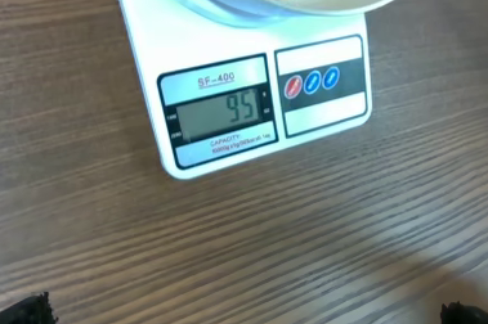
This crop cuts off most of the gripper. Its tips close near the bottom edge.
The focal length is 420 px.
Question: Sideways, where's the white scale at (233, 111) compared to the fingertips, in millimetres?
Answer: left by 14 millimetres

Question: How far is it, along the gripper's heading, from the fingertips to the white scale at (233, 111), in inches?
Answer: 6.6 inches

